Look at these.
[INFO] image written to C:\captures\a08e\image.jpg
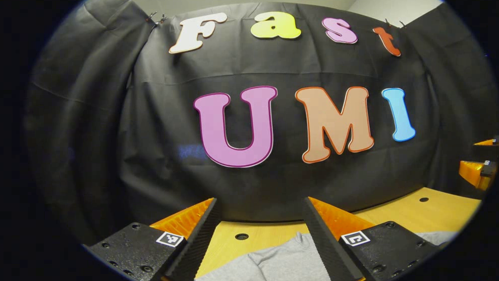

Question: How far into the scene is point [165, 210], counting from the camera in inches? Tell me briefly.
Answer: The camera is separated from point [165, 210] by 23.2 in.

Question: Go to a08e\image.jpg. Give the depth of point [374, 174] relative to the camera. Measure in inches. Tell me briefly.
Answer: The picture puts point [374, 174] at a depth of 20.1 in.

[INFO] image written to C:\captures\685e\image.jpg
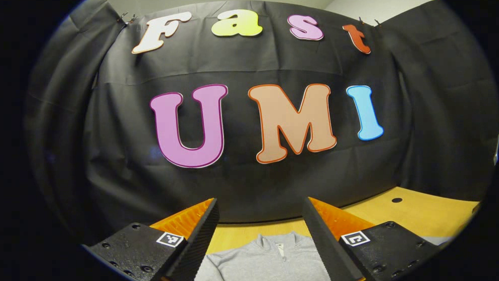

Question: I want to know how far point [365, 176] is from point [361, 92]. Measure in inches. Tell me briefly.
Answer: Point [365, 176] and point [361, 92] are 17.8 in apart.

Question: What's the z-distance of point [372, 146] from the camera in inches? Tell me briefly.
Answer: The depth at point [372, 146] is 23.3 in.

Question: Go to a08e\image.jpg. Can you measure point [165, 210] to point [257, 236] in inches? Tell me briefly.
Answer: Going straight from point [165, 210] to point [257, 236] covers 16.2 in.

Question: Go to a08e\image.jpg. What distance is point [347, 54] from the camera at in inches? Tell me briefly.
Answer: The z-distance from the camera to point [347, 54] is 21.9 in.

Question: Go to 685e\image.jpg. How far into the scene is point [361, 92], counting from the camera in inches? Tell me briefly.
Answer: Along the camera's viewing axis, point [361, 92] is 23.9 in out.

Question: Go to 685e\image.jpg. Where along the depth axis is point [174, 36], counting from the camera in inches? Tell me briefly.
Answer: The distance between the lens and point [174, 36] is 22.0 in.

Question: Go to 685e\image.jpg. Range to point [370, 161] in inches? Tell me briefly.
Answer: The range from the camera to point [370, 161] is 23.2 in.

